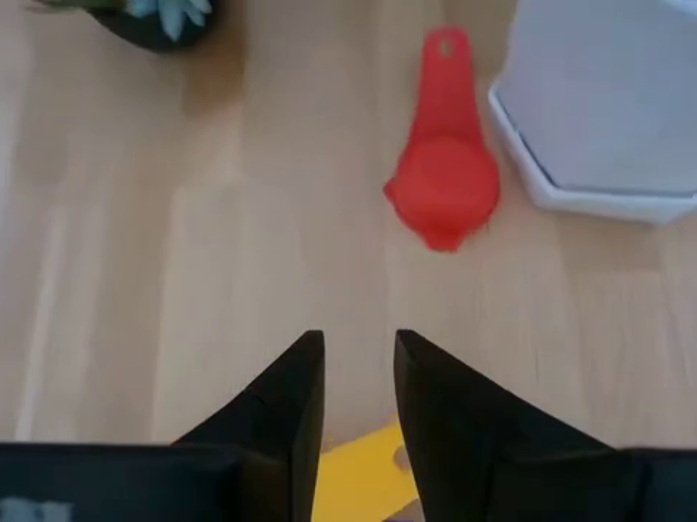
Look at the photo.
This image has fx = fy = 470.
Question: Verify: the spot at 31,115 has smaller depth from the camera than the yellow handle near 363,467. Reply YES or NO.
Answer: NO

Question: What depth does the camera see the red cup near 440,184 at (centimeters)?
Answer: 25.6

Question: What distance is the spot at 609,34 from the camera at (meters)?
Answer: 0.164

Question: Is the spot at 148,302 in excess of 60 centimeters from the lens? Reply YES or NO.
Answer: NO

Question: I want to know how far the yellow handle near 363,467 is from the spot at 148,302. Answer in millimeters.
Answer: 175

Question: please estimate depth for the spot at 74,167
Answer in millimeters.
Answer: 333

